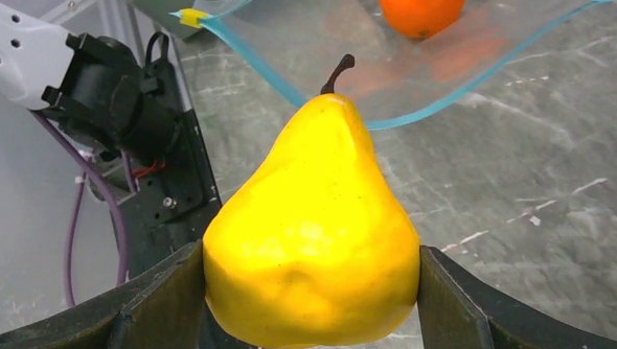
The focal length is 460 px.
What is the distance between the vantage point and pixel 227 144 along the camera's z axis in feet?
1.597

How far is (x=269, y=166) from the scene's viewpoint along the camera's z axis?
151mm

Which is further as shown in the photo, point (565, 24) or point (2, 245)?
point (2, 245)

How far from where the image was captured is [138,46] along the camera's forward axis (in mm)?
585

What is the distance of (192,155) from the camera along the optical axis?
1.601 feet

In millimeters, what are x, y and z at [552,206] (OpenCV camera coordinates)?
(195, 25, 350)

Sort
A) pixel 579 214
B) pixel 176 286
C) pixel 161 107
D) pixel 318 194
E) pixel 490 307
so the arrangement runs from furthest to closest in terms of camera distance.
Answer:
pixel 161 107
pixel 579 214
pixel 318 194
pixel 176 286
pixel 490 307

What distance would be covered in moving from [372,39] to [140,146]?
258 mm

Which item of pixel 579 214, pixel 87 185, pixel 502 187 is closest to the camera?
pixel 579 214

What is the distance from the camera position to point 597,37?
381 mm

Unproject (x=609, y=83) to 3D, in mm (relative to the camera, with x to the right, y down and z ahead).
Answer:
(250, -76, 365)

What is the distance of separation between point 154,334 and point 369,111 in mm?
364

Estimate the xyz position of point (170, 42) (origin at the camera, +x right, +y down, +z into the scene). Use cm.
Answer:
(-16.4, -15.8, 56.1)

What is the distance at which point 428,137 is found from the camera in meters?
0.407

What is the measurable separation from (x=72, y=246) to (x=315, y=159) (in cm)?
46.2

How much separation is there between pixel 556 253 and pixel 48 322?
0.350 m

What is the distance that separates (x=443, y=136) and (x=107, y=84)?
293 mm

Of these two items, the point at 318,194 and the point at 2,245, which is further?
the point at 2,245

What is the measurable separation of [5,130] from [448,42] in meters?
0.569

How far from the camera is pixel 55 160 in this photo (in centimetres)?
56.8

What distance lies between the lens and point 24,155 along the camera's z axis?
1.942ft

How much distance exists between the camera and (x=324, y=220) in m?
0.130

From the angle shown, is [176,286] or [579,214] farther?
[579,214]
